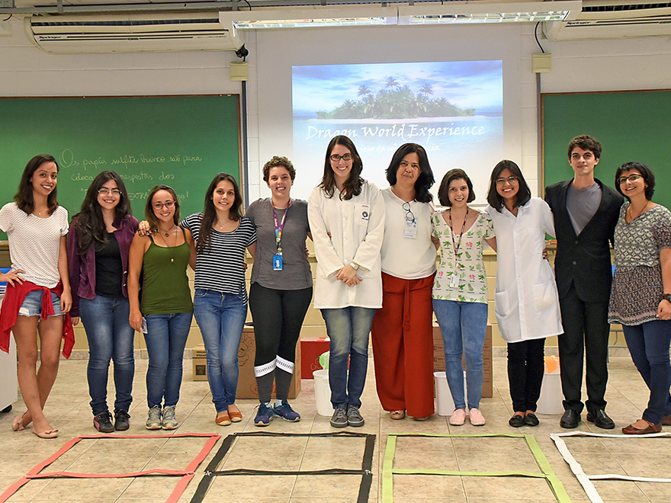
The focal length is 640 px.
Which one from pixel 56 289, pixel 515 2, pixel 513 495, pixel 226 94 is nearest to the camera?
pixel 513 495

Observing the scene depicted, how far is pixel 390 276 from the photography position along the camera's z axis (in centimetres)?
371

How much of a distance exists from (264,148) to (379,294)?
2704mm

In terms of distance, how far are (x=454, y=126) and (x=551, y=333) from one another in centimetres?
276

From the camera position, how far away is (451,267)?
364cm

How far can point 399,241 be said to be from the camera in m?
3.68

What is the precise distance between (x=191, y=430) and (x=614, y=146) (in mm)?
4367

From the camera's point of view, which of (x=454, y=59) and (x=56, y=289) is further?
(x=454, y=59)

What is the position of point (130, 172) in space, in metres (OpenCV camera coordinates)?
(-1.90, -0.73, 5.89)

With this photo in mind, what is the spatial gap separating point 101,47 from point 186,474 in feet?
13.2

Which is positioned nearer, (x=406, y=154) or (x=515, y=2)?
(x=406, y=154)

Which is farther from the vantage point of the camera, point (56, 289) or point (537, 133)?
point (537, 133)

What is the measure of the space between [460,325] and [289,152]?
2789 millimetres

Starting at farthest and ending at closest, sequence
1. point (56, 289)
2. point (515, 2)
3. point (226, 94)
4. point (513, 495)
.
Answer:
point (226, 94) → point (515, 2) → point (56, 289) → point (513, 495)

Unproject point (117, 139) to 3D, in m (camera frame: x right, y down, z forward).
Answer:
(-2.01, -1.04, 5.88)

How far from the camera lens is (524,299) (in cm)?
357

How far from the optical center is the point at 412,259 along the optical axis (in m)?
3.68

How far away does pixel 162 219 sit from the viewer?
363 centimetres

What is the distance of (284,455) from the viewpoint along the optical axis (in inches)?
126

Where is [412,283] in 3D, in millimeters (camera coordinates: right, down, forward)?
(446, 182, 3693)

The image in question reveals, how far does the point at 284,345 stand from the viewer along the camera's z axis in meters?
3.77

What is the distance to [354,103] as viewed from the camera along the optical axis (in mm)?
5845

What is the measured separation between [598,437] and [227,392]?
2.09m
